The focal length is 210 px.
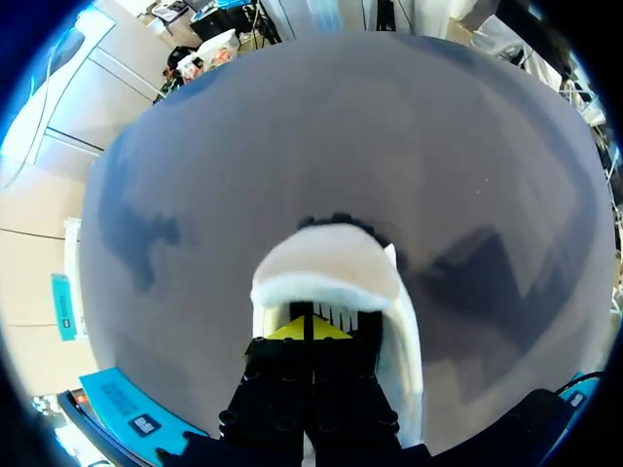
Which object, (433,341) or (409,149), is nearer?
(433,341)

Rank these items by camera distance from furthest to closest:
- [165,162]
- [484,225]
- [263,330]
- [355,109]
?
[165,162] > [355,109] > [484,225] > [263,330]

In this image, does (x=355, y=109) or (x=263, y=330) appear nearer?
(x=263, y=330)

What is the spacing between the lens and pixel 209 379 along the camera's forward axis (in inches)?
7.62

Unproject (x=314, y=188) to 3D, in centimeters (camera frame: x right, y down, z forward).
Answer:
(0.5, -4.6, 18.5)

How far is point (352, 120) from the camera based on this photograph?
0.599 ft

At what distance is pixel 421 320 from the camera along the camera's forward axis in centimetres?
15.1

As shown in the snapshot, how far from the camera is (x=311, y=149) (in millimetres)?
189

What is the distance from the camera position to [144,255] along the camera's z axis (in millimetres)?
238

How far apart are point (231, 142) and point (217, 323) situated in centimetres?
20.9

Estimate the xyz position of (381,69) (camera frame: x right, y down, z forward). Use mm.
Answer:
(89, -211, 181)

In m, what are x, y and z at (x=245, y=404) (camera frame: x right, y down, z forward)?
(-0.021, 0.056, 0.050)

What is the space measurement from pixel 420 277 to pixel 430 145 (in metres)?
0.127

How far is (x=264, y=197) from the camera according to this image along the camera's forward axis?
196 mm

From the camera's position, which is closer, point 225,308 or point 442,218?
point 442,218

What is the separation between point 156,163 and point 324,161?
279 millimetres

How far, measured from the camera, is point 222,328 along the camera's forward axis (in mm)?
194

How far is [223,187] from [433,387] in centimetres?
31.0

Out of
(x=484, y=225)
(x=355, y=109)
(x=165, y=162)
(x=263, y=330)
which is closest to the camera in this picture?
(x=263, y=330)

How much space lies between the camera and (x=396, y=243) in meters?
0.163

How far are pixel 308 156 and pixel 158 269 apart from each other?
24.5 cm

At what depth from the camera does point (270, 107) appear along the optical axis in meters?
0.208

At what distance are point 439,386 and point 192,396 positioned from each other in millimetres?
323
